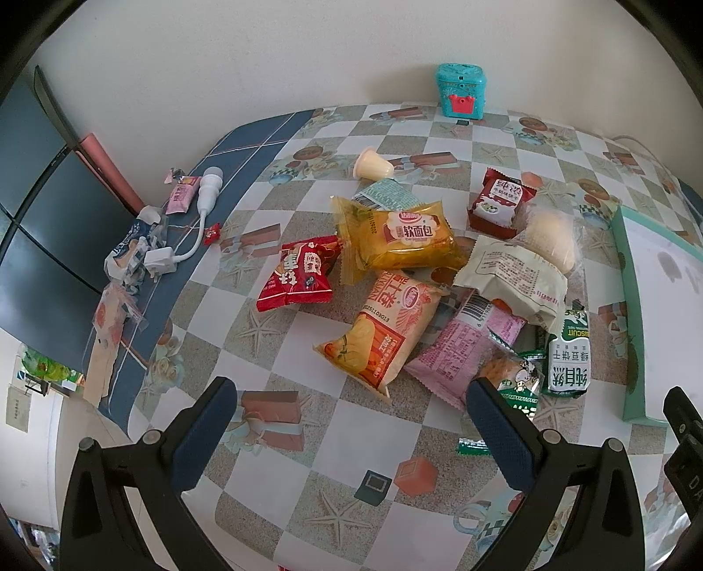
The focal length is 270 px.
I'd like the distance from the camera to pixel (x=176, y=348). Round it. 27 centimeters
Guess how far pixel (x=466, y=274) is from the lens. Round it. 17 centimeters
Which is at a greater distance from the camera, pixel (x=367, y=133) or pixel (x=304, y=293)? Pixel (x=367, y=133)
